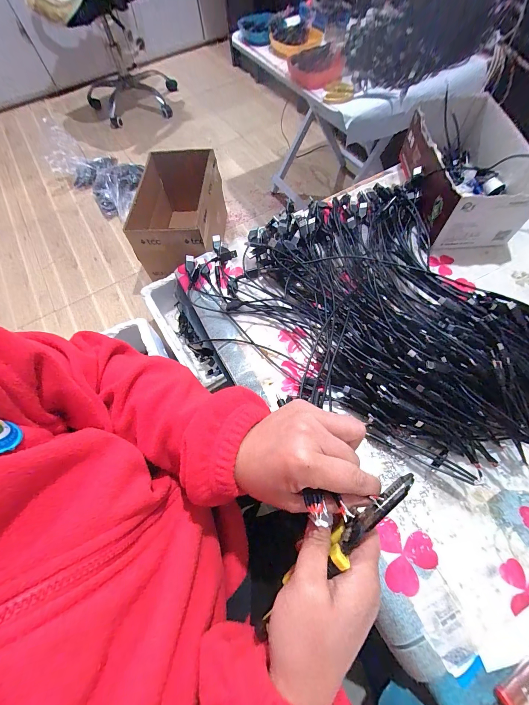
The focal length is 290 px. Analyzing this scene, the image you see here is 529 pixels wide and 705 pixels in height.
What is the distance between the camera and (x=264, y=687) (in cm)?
17.5

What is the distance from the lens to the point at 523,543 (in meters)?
0.30

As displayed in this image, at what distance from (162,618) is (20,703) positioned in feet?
0.30

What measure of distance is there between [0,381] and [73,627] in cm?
15.8

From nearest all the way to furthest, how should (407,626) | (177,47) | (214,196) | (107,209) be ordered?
(407,626), (214,196), (107,209), (177,47)

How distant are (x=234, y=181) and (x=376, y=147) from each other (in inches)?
28.11

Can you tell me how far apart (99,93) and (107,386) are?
2.21 meters

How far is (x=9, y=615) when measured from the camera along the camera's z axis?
5.74 inches

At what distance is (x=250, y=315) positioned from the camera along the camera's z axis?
436 millimetres

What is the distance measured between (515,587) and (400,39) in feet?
3.42

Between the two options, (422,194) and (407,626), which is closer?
(407,626)

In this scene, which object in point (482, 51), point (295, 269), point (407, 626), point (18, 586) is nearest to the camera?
point (18, 586)

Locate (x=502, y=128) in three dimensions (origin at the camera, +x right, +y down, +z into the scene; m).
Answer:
(0.409, -0.385, 0.491)

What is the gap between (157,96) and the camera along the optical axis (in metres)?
1.63

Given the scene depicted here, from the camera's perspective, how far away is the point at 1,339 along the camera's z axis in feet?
0.66

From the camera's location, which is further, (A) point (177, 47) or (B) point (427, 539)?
(A) point (177, 47)

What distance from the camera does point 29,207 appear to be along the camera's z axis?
1.37 metres

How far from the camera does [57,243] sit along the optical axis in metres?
1.28

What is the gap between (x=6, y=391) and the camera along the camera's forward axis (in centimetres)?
20.1

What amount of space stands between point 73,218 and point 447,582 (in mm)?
1796

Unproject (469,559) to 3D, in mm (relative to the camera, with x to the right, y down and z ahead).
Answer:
(210, 211, 292)

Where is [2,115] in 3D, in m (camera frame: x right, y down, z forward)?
(-1.590, -1.440, 1.735)

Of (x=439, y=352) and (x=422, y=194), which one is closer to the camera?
(x=439, y=352)
